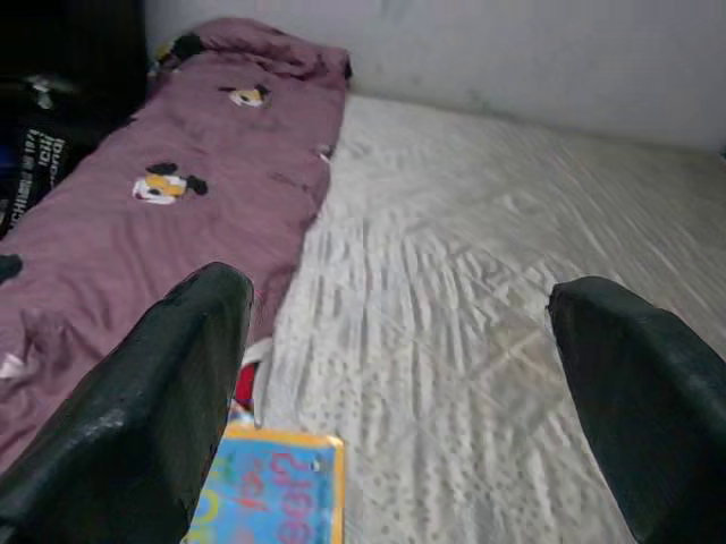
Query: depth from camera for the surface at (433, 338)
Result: 64.6 cm
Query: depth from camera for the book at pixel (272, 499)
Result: 43.4 cm
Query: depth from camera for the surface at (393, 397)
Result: 55.7 cm
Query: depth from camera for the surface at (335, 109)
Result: 120.1 cm
